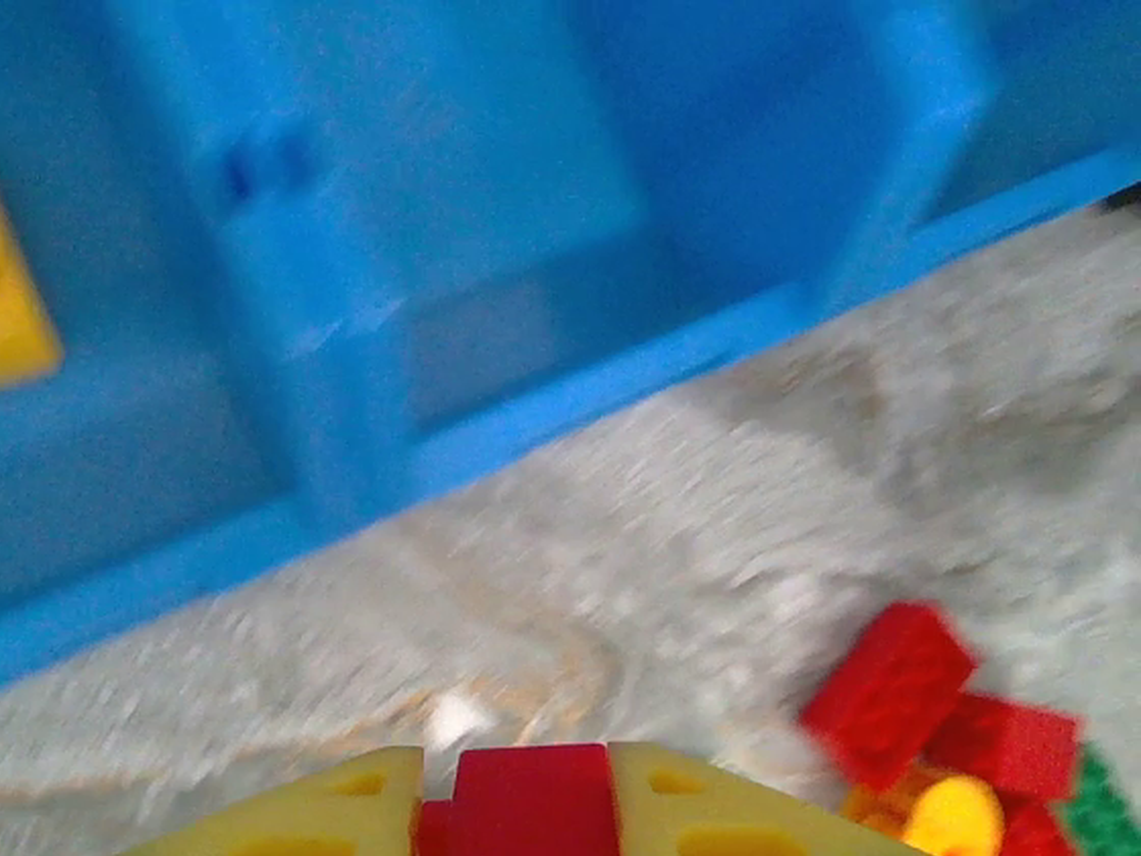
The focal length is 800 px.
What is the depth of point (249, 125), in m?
0.134
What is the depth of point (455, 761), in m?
0.253
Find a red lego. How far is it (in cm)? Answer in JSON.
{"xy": [889, 693], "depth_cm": 28.0}
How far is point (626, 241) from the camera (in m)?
0.276
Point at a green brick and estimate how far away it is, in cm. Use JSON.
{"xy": [1097, 820], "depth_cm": 30.9}
